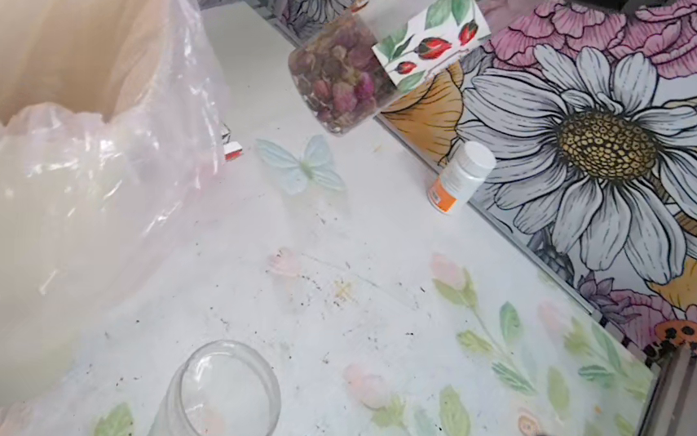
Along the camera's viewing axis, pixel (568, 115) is 73 cm out.
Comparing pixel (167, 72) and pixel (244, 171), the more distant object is pixel (244, 171).
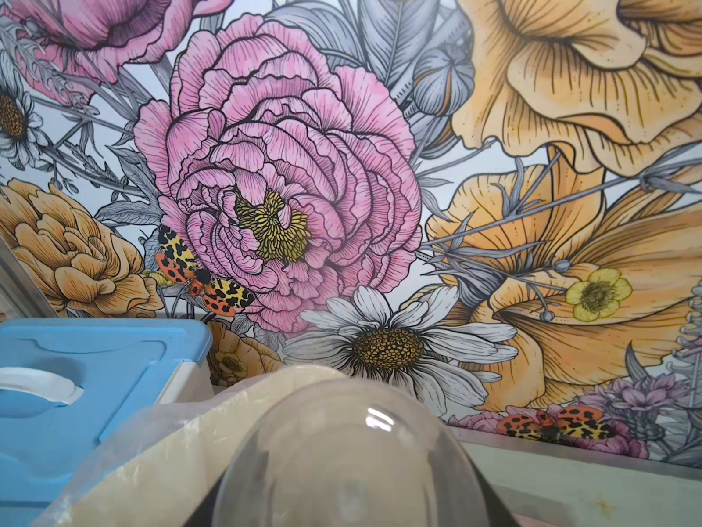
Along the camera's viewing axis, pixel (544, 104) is 26 cm out.
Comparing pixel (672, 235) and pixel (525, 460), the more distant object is pixel (525, 460).
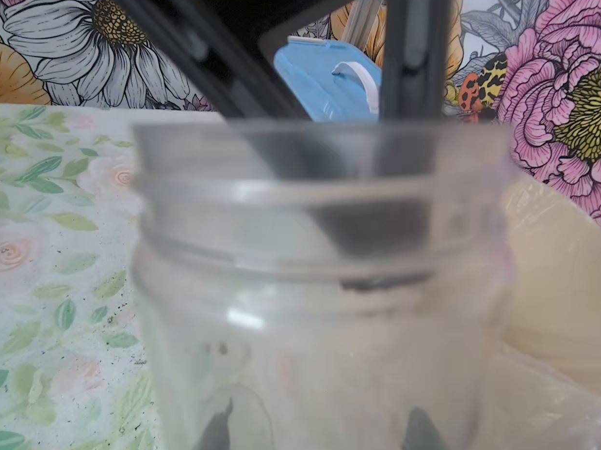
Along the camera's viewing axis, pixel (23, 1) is 50 cm out.
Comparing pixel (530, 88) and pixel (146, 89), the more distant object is pixel (146, 89).
